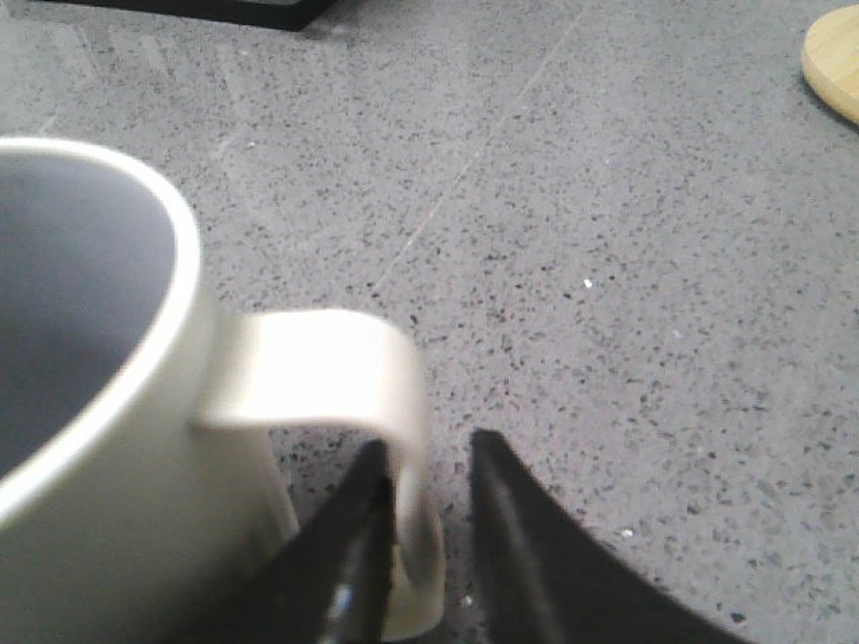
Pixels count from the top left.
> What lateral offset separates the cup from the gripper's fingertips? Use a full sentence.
The sideways correction needed to align the end effector with the cup is 1.0 inches left.
